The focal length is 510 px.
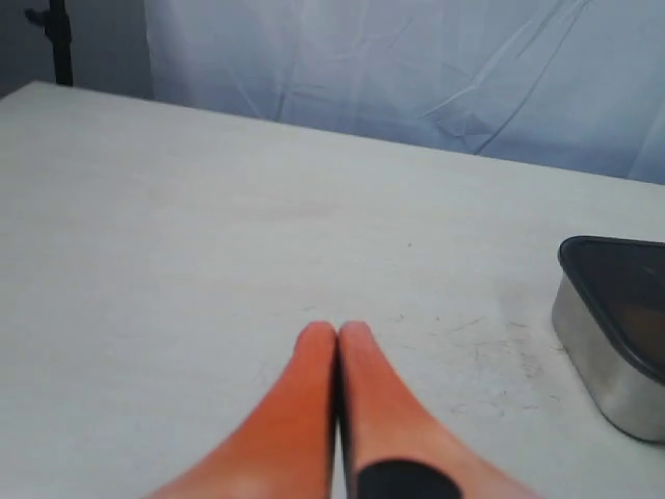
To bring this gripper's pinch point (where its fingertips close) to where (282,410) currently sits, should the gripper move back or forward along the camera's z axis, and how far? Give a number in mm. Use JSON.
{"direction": "back", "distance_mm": 40}

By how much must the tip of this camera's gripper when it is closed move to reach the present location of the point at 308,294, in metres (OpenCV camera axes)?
(-0.020, 0.022, 0.284)

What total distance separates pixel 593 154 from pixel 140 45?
2.131 feet

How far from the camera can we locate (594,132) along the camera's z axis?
706 millimetres

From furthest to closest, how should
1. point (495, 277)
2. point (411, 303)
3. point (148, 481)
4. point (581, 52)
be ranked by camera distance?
point (581, 52), point (495, 277), point (411, 303), point (148, 481)

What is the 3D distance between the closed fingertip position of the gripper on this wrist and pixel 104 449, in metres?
0.223

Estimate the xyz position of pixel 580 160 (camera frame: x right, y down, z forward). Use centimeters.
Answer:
(35.3, -9.3, 73.1)

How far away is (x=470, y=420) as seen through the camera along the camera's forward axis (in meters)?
0.327

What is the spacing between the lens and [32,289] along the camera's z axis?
37.2cm

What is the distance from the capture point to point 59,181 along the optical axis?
0.493 metres

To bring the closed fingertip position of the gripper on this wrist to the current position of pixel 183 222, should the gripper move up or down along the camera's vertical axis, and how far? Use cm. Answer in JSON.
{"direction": "up", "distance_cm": 3.5}

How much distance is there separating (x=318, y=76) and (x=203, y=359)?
47.6cm

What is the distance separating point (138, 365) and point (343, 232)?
0.723 feet

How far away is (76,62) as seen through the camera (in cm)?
74.3

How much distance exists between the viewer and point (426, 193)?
0.569 metres

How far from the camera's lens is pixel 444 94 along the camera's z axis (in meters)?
0.701

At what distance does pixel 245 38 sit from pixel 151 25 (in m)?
0.130

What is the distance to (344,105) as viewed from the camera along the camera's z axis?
0.725m

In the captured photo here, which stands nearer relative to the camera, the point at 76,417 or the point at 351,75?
the point at 76,417

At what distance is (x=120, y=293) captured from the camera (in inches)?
14.98

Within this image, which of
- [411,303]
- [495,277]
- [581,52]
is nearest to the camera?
[411,303]

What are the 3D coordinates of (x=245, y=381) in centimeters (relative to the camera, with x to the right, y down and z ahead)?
(-5.5, 9.9, 33.0)

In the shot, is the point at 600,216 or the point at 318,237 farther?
the point at 600,216

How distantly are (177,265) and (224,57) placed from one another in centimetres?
39.9

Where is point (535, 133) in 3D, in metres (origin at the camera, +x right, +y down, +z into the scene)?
(0.285, -0.129, 0.717)

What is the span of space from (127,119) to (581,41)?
22.44 inches

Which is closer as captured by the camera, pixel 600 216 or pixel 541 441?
pixel 541 441
